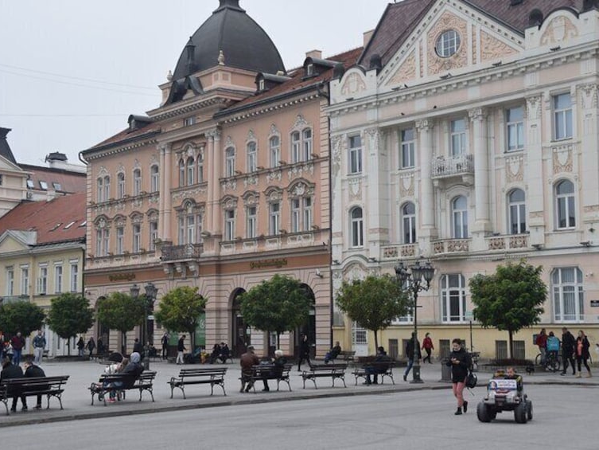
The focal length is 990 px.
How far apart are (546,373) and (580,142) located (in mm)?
9602

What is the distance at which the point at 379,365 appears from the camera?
99.5 ft

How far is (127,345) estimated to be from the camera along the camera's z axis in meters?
61.6

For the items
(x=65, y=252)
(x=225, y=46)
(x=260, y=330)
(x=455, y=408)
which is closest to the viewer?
(x=455, y=408)

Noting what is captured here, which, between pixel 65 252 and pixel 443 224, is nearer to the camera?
pixel 443 224

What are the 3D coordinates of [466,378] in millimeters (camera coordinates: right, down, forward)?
(3412, 3136, 20188)

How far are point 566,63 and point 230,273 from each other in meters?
22.7

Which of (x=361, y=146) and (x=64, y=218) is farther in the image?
(x=64, y=218)

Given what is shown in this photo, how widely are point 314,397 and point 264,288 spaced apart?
19.6 m

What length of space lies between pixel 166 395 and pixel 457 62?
904 inches

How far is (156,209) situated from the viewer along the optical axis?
197ft

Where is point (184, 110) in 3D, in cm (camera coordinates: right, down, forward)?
(-660, -656, 5682)

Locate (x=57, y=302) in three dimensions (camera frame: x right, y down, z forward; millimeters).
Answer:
(-14167, 4521, 58236)

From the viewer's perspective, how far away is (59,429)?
18.7 m

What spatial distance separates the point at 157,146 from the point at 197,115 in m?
4.51

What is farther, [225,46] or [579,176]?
[225,46]

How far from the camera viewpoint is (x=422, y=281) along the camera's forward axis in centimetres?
4393

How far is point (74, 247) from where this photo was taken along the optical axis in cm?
6741

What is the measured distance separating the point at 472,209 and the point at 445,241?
5.90ft

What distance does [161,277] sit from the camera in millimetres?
58808

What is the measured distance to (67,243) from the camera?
68043mm

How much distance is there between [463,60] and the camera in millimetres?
43403

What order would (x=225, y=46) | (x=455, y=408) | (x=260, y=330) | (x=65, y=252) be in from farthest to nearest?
1. (x=65, y=252)
2. (x=225, y=46)
3. (x=260, y=330)
4. (x=455, y=408)
